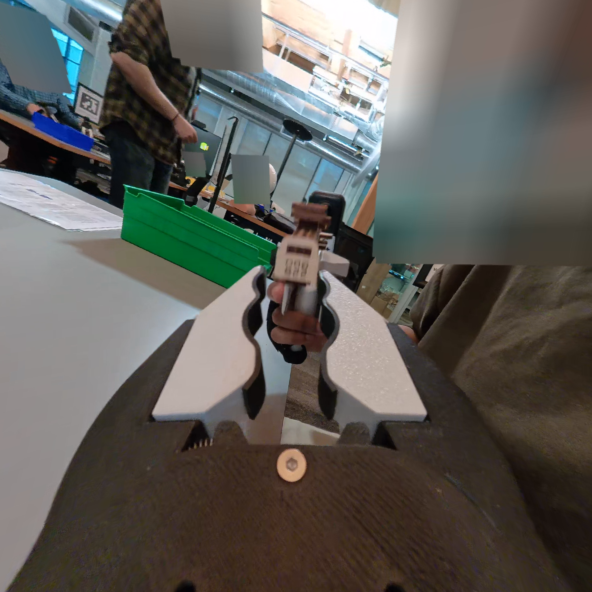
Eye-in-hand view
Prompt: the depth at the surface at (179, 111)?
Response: 139.5 cm

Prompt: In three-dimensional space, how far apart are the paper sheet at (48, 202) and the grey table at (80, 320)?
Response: 43.6 cm

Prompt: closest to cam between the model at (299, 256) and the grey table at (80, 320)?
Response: the model

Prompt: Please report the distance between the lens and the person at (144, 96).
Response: 117.3 cm

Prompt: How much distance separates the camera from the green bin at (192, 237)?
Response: 47.4 cm

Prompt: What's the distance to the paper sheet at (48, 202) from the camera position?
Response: 49.9 cm

